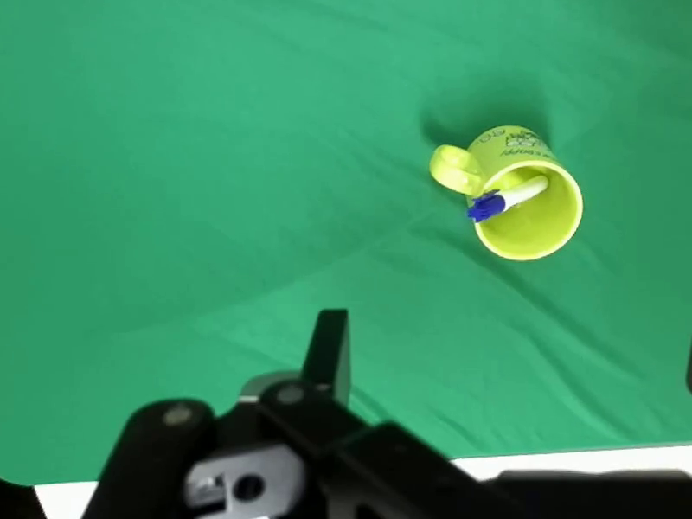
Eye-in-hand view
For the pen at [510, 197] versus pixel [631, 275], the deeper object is pixel [631, 275].
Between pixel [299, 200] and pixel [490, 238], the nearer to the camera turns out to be pixel [490, 238].
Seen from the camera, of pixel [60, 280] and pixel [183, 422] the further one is pixel [60, 280].
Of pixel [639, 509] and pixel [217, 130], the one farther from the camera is pixel [217, 130].
